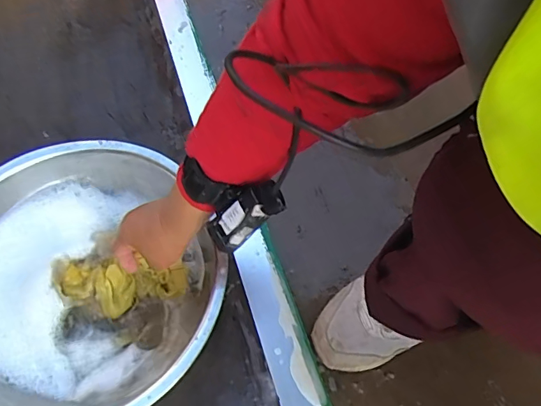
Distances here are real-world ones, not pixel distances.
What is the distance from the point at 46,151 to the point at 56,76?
20.4cm

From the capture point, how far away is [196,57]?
758mm

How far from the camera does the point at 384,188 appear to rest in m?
0.702

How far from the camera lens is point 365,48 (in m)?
0.235

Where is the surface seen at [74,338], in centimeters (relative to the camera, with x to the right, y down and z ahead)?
(-23.0, 15.7, 53.3)

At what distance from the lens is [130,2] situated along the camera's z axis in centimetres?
82.8

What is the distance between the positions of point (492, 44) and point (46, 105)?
2.292 ft

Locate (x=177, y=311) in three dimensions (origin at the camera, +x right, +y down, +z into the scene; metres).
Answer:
(-0.115, 0.133, 0.563)

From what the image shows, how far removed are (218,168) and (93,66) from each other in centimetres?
46.1

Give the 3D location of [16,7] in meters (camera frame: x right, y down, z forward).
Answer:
(-0.458, -0.353, 0.783)

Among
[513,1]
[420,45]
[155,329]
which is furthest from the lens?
[155,329]

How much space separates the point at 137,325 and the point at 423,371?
1.158 ft

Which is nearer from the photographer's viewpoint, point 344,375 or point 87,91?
point 344,375

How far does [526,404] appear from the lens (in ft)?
1.866

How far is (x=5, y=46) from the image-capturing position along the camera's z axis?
75.1 centimetres

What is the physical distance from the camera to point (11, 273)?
54.4 cm

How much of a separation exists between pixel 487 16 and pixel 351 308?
0.441 meters

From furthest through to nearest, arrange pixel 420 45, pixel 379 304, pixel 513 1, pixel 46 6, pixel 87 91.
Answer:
1. pixel 46 6
2. pixel 87 91
3. pixel 379 304
4. pixel 420 45
5. pixel 513 1

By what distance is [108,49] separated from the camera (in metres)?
0.765

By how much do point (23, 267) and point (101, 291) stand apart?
0.330ft

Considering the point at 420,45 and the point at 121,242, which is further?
the point at 121,242

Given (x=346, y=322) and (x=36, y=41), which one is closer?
(x=346, y=322)

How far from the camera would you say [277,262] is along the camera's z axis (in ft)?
1.961
